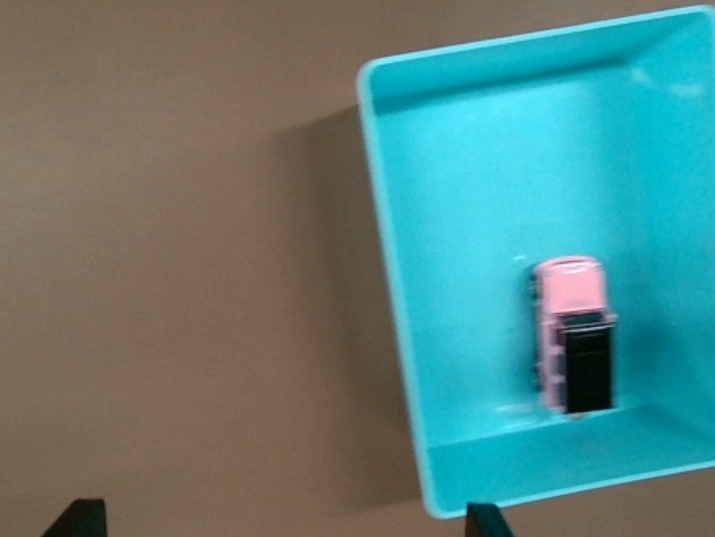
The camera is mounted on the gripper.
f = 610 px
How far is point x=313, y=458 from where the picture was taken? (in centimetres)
52.4 centimetres
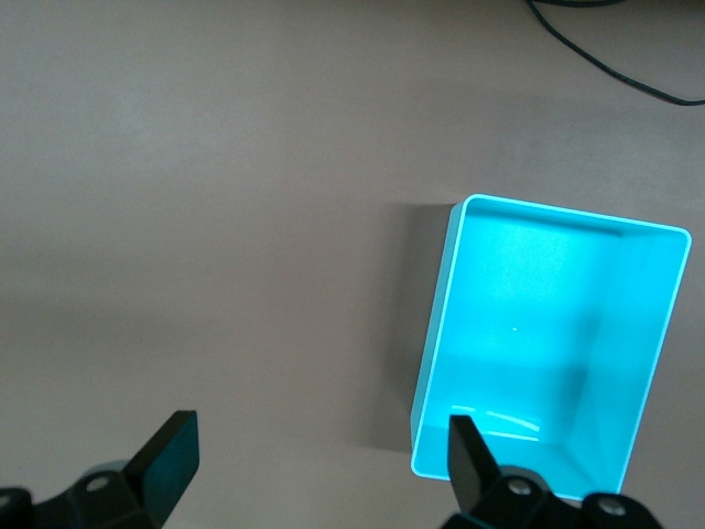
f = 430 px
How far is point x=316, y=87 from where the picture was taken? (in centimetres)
51.4 centimetres
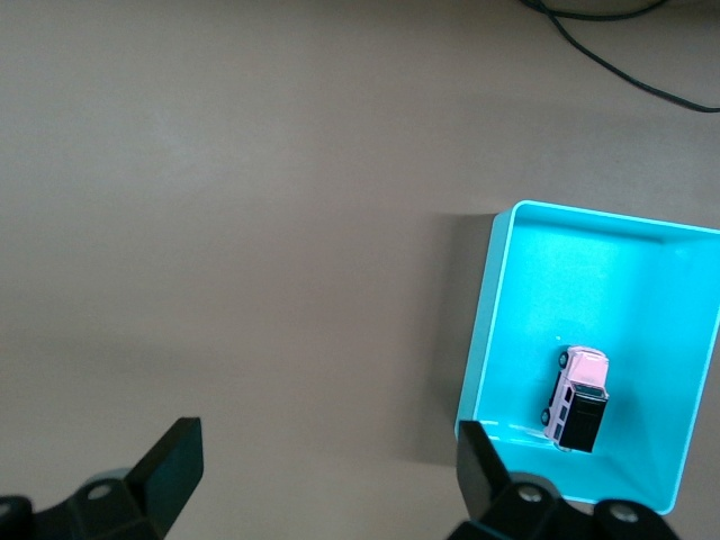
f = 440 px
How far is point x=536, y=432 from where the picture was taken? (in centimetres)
58.1 centimetres
